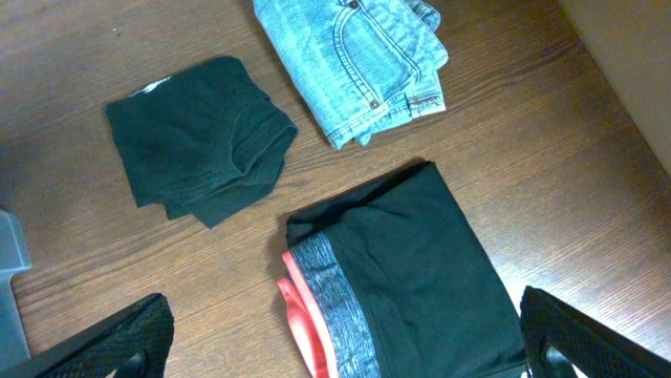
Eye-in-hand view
On the wrist cam picture, the blue garment @ <362, 53> is away from where the fingers aim, vertically, by 0.052 m up.
The off-center distance of the teal garment @ <203, 132> from the gripper centerline is 0.129 m to the left.
The horizontal offset in the image from the tool tip to the blue garment @ <362, 53> is 0.029 m to the right.
To reach the black garment @ <420, 274>, the hand has to go right.
